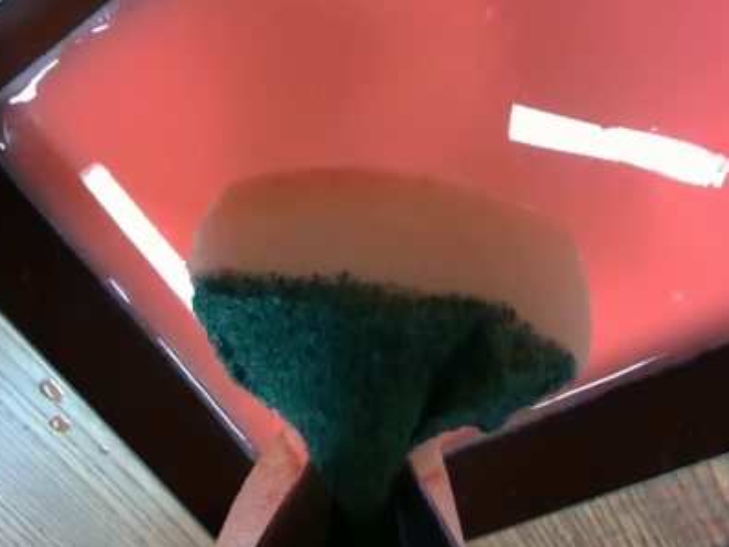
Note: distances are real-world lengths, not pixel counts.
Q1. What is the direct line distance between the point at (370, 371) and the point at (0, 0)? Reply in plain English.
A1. Taking depth into account, the point at (370, 371) and the point at (0, 0) are 11.0 cm apart.

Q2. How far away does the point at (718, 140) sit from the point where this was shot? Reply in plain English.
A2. In this image, the depth of the point at (718, 140) is roughly 15.5 cm.

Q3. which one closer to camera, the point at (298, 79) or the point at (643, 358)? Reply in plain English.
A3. Of the point at (298, 79) and the point at (643, 358), the lower depth value goes to the point at (298, 79).

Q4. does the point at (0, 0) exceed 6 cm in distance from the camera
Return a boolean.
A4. True

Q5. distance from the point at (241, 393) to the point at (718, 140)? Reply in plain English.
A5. Going straight from the point at (241, 393) to the point at (718, 140) covers 16.5 cm.

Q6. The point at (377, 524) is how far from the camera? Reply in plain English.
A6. The z-distance from the camera to the point at (377, 524) is 7.6 cm.

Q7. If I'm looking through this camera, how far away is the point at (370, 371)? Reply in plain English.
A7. The depth of the point at (370, 371) is 8.0 cm.

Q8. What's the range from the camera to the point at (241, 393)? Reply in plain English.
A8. From the lens, the point at (241, 393) is about 20.9 cm away.

